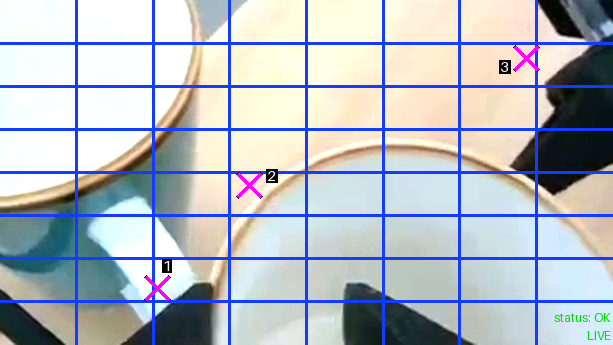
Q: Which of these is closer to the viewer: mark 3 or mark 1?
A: mark 1
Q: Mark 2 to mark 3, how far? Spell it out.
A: seventeen centimetres
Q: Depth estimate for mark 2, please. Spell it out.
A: twenty-five centimetres
